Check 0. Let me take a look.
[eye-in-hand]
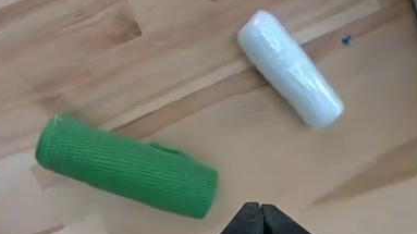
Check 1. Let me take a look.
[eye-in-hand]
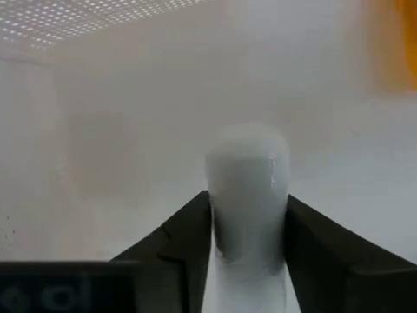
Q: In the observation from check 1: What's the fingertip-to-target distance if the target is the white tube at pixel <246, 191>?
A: 2.2 centimeters
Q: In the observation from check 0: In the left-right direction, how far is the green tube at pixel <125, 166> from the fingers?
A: left by 7.0 centimeters
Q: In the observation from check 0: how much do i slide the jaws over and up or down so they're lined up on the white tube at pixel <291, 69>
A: right by 2.5 centimeters; up by 3.5 centimeters
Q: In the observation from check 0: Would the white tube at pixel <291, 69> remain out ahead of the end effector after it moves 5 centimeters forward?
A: yes
